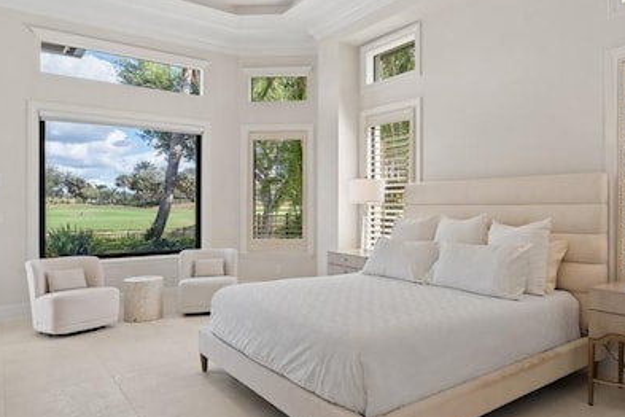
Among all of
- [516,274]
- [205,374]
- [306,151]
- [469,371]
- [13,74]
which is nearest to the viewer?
[469,371]

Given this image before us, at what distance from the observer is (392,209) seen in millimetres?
5632

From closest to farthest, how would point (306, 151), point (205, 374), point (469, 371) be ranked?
point (469, 371)
point (205, 374)
point (306, 151)

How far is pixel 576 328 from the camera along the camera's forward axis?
3.19 m

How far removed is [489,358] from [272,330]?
49.2 inches

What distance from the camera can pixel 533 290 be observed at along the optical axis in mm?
3228

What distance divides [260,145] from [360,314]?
4.87m

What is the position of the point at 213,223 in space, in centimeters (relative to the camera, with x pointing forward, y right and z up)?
(714, -132, -21)

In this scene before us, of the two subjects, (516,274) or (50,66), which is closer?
(516,274)

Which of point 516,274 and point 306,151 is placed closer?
point 516,274

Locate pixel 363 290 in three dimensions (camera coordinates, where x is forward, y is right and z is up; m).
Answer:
(3.42, 0.37, -0.58)

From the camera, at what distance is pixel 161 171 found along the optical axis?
6.99 m

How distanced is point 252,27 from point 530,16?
3917mm

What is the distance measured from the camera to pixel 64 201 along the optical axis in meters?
6.40

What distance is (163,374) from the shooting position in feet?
12.8

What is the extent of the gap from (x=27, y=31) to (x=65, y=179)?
5.50ft

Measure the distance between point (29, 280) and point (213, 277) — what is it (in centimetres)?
176

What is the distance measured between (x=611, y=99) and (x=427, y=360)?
8.15 ft

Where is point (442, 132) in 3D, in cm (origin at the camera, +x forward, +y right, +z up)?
(485, 134, 77)

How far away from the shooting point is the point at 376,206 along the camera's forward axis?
19.4ft

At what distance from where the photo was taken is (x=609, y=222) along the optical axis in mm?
3356

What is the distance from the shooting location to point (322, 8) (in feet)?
19.4

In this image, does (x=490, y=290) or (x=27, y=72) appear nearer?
(x=490, y=290)
